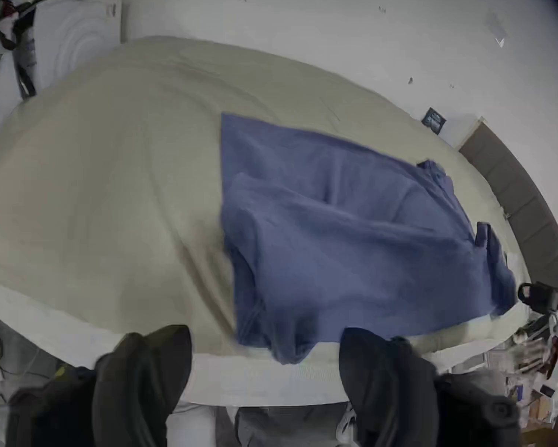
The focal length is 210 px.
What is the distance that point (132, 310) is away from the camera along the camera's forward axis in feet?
0.425

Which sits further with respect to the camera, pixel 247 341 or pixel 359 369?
pixel 247 341

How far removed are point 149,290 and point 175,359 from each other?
0.088 meters

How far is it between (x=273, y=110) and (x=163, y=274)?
1.092 feet

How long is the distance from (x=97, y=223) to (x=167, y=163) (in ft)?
0.344

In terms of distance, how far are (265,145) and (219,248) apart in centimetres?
16.5

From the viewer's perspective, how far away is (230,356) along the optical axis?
0.139 meters

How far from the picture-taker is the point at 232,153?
0.829 ft

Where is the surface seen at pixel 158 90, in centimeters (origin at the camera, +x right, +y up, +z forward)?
(-22.4, 26.1, 30.7)

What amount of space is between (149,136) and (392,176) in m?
0.401

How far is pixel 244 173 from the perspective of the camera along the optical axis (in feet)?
0.781

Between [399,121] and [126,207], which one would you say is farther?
[399,121]

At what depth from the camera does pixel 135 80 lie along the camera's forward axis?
1.040 ft

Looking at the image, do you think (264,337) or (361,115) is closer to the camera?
(264,337)

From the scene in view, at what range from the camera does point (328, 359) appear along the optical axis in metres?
0.164

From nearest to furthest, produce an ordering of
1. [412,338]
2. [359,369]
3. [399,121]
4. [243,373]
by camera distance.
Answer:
[359,369], [243,373], [412,338], [399,121]

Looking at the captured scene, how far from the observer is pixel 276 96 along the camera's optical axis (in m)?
0.403

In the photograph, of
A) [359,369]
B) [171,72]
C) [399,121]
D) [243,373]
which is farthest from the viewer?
[399,121]

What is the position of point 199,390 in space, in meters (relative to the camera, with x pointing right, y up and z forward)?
(-0.060, -0.129, 0.120)

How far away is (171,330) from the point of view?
87 millimetres

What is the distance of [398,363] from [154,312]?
164 mm

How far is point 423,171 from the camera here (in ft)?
1.422

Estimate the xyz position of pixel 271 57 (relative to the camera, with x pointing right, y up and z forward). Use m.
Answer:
(-0.021, 0.700, 0.709)
